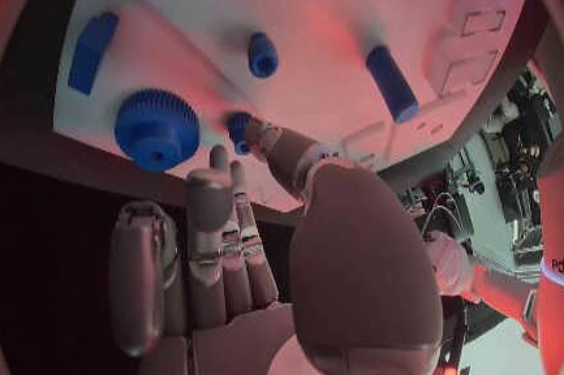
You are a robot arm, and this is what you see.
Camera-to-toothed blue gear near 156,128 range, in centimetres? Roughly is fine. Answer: 9 cm
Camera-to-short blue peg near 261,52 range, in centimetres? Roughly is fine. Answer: 6 cm
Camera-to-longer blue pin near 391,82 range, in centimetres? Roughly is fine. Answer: 8 cm
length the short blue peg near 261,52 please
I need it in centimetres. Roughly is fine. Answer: 2 cm
